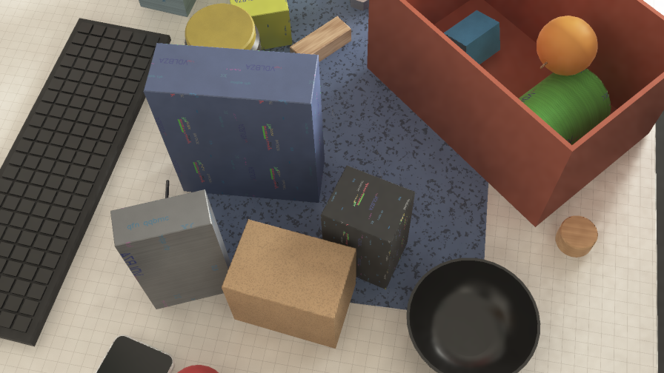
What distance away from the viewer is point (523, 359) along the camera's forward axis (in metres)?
0.785

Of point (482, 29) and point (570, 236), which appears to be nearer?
point (570, 236)

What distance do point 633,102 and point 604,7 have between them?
0.529 ft

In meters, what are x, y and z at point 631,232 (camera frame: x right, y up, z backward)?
(0.345, -0.053, -0.891)

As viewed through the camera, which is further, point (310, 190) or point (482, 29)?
point (482, 29)

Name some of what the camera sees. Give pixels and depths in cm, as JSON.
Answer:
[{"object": "bowl", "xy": [473, 318], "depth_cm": 84.0}, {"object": "box", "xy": [173, 248], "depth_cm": 73.7}, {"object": "block", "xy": [476, 36], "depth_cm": 95.9}]

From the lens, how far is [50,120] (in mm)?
962

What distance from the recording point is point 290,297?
75.5 centimetres

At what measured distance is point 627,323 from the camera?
33.08 inches

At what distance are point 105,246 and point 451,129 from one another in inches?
16.86

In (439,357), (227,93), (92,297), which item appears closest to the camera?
(227,93)

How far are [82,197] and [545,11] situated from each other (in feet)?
1.998

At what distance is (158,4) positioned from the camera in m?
1.052

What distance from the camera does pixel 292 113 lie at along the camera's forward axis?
75.2cm

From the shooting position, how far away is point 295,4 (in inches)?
41.86

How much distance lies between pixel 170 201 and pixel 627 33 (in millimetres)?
542

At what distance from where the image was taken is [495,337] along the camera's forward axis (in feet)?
2.721

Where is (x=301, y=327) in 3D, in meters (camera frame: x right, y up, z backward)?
(-0.032, -0.146, -0.800)
